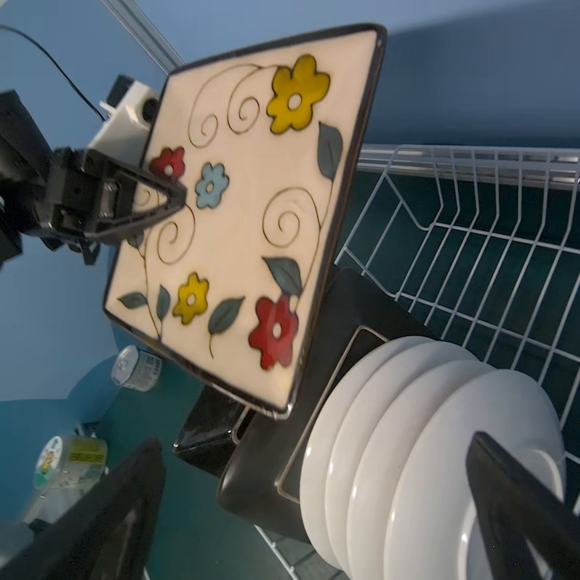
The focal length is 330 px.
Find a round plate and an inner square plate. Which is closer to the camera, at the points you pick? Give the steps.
Round plate: pixel (339, 401), depth ≈ 25.3 cm
Inner square plate: pixel (216, 284), depth ≈ 22.2 cm
Comparison: 22.2 < 25.3
Closer: inner square plate
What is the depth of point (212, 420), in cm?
28.8
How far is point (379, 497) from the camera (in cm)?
21.4
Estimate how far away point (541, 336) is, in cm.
35.3
